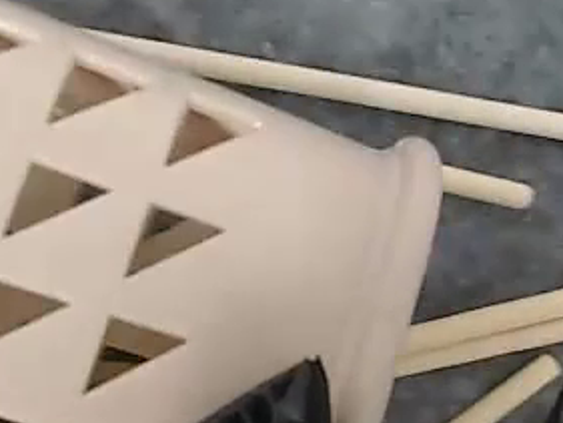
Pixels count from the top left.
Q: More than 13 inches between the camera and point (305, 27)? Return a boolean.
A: False
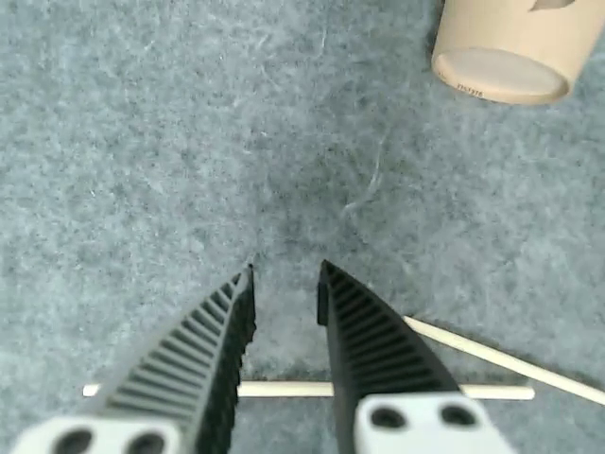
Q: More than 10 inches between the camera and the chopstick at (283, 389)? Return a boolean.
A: False
